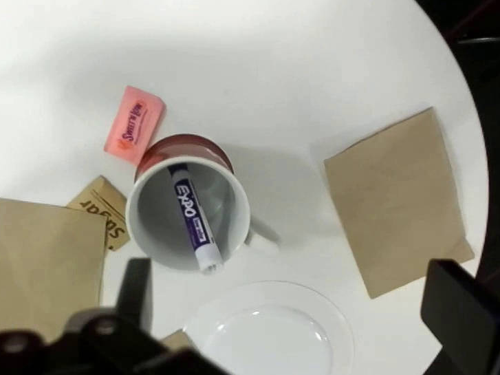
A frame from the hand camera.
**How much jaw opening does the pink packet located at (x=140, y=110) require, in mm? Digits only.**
34

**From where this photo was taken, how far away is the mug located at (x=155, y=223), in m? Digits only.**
0.43

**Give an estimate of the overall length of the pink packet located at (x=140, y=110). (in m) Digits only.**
0.06

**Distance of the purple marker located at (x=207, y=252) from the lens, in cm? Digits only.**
38

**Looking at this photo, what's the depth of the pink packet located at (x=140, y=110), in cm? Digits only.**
43

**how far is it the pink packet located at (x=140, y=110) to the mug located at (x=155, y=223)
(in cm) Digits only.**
10

